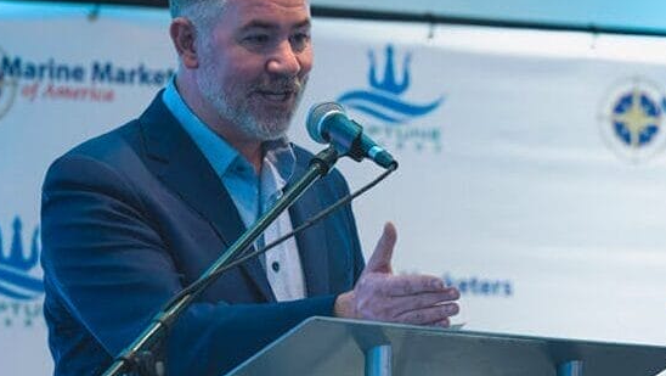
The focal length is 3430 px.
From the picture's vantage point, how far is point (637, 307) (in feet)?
34.1

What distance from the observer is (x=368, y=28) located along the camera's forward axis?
10238mm

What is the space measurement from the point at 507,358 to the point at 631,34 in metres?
5.97

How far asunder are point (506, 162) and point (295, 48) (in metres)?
4.18

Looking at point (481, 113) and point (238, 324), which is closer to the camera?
point (238, 324)

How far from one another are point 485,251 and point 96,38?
1361 millimetres

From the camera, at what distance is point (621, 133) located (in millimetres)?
10506

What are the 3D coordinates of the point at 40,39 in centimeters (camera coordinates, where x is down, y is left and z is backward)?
(-42, 83, -969)

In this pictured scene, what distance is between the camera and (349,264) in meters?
6.26

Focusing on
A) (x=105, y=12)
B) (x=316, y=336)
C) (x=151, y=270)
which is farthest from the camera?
(x=105, y=12)

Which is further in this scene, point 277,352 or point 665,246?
point 665,246

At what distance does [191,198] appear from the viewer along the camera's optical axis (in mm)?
5902

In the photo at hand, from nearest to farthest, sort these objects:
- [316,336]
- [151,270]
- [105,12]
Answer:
1. [316,336]
2. [151,270]
3. [105,12]

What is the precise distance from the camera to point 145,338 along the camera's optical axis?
458 centimetres

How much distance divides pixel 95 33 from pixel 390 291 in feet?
17.5

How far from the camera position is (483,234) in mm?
10232

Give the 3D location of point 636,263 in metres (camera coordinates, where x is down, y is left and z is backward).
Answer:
(0.23, -0.92, -10.45)

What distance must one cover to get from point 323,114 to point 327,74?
16.0ft

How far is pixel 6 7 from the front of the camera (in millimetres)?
9656

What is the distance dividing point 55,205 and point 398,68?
4420mm

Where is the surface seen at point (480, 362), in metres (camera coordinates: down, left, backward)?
(0.24, -0.20, -4.69)

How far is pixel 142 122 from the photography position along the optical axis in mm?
6225

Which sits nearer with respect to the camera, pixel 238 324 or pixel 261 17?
pixel 238 324
